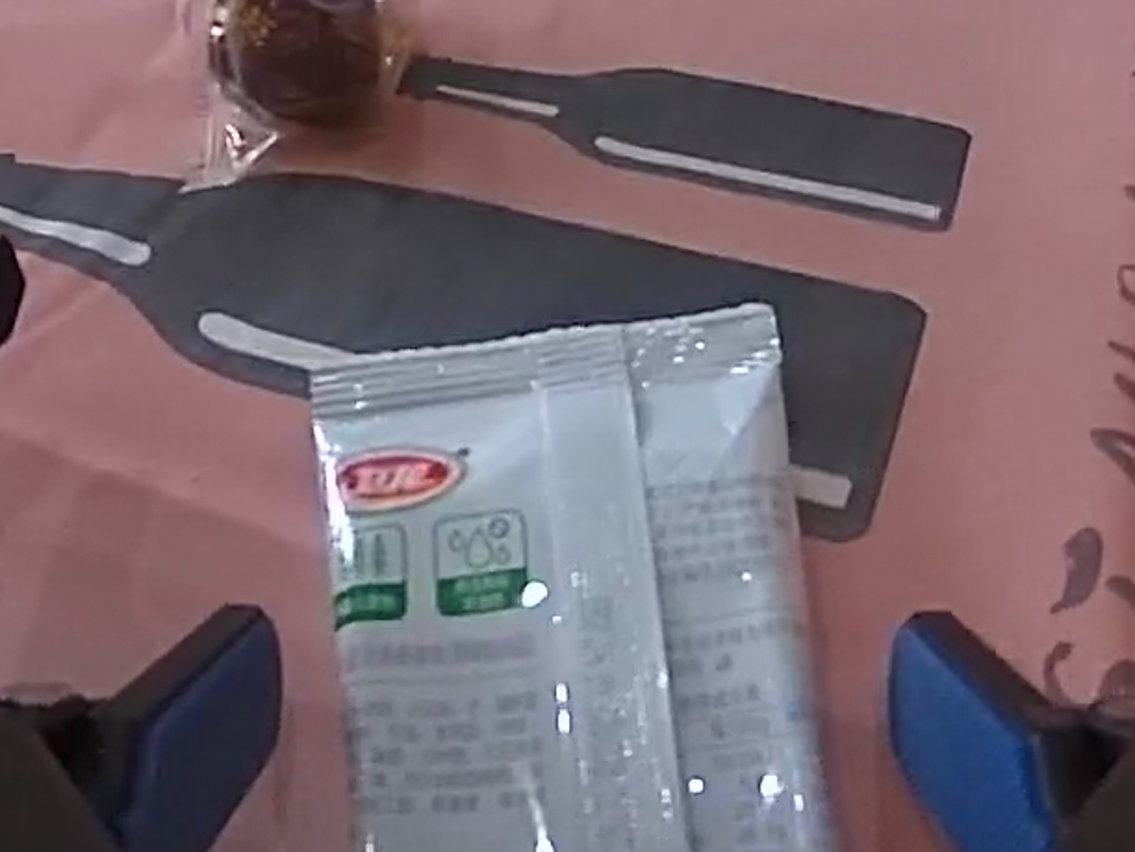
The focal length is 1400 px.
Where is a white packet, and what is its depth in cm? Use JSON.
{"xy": [522, 843], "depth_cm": 14.5}
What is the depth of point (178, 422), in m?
0.20
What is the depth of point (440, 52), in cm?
24.9
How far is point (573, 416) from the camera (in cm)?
17.8
